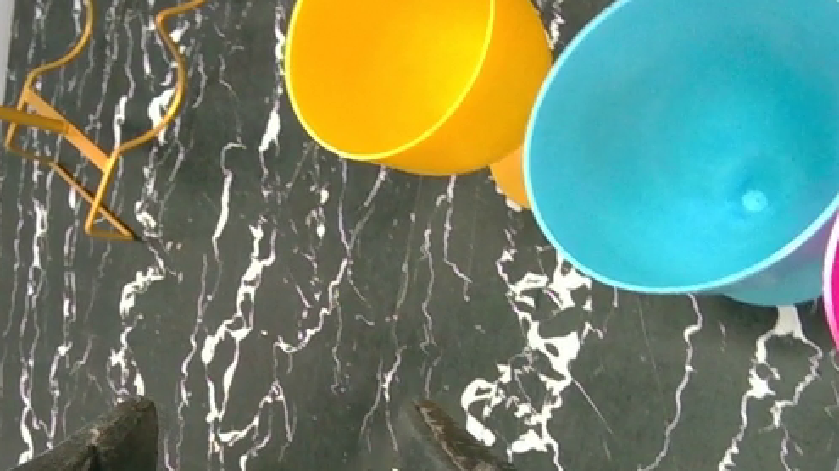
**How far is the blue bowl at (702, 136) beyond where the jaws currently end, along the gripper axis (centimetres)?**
13.2 centimetres

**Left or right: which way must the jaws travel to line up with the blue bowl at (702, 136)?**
Right

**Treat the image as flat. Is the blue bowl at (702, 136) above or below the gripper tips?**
Above

